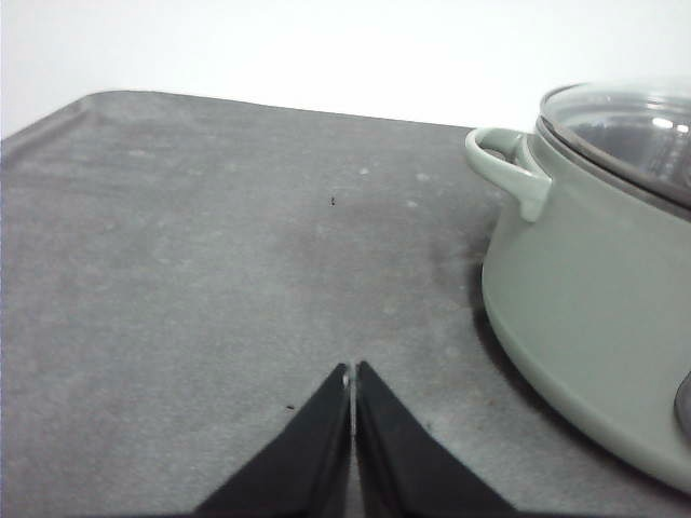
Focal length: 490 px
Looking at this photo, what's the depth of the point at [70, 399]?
9.9 in.

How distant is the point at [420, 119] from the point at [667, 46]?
13.6 in.

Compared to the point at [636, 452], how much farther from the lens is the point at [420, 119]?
19.8 in.

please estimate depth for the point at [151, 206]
16.9 in.

